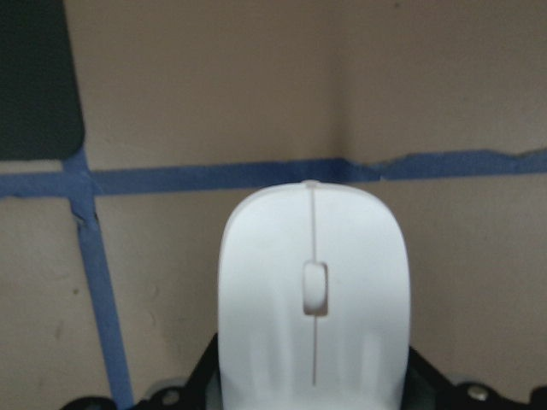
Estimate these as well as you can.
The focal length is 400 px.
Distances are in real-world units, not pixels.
[request] Distance between point (x=52, y=26) and point (x=431, y=388) please
A rough figure will do.
[reply] 7 inches
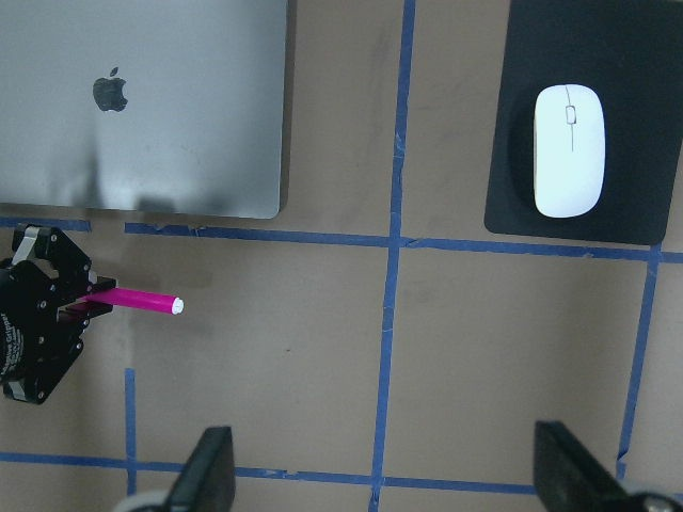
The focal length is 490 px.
[request] Distance between point (x=508, y=317) and point (x=651, y=282) please
A rough figure will do.
[reply] 5 inches
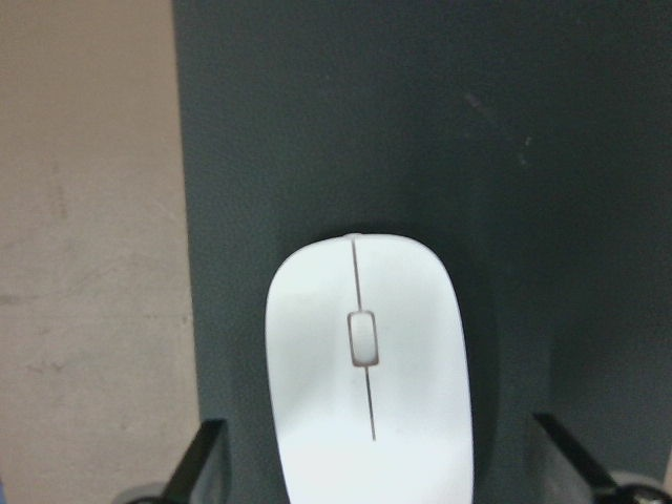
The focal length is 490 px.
[request] Distance between point (x=126, y=338) and point (x=505, y=458) please
A rough figure will do.
[reply] 5 inches
